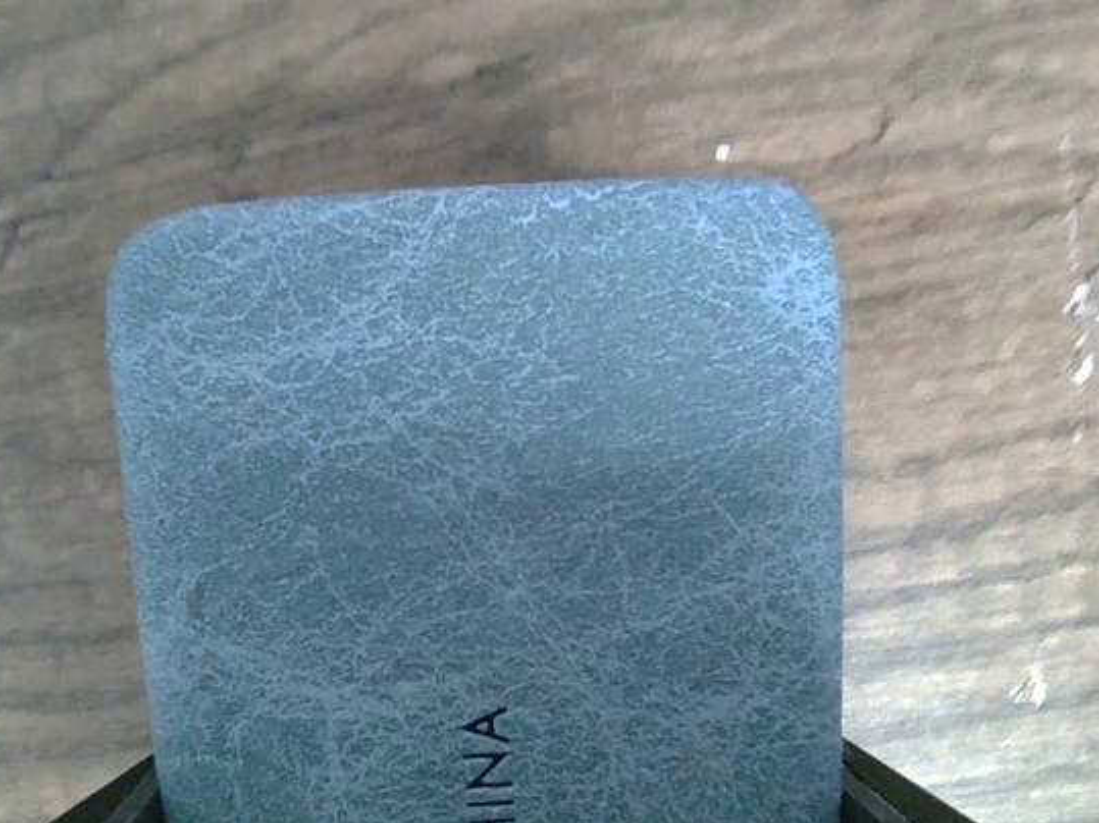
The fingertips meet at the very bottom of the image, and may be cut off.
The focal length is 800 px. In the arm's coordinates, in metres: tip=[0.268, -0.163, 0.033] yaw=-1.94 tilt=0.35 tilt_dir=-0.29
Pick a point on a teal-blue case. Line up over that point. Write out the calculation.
Teal-blue case: pixel (486, 591)
Spot straight below the gripper: (508, 786)
Error right in the picture ≈ -0.002 m
Error up in the picture ≈ 0.027 m
Picture right, in the arm's axes = (cos(yaw), sin(yaw)) = (cos(-1.94), sin(-1.94)) = (-0.361, -0.933)
Picture up, in the arm's axes = (-sin(yaw), cos(yaw)) = (0.933, -0.361)
Move = error right × picture right + error up × picture up = -0.002 × (-0.361, -0.933) + 0.027 × (0.933, -0.361) = (0.026, -0.008) m
Target = tip + move = (0.268, -0.163) + (0.026, -0.008) = (0.294, -0.171) m
Length of the move = √(0.026² + (-0.008)²) = 0.027 m
Lined up before the move (within 0.02 m)? 0.027 ≥ 0.02, so no
